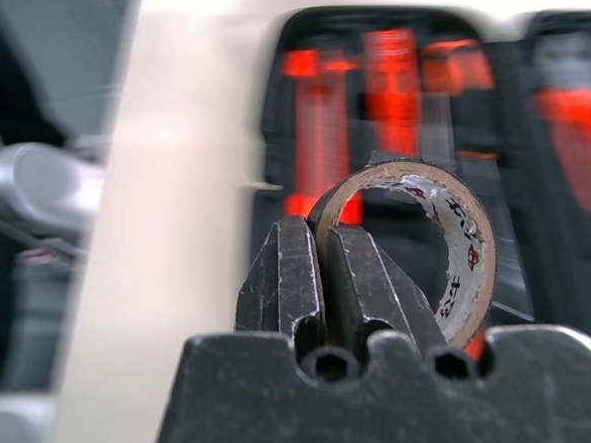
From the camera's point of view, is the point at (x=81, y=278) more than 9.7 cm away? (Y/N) Y.
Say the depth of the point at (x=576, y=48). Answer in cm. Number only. 23.4
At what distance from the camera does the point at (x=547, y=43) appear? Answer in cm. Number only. 23.7
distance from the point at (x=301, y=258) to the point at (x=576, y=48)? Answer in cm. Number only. 25.4
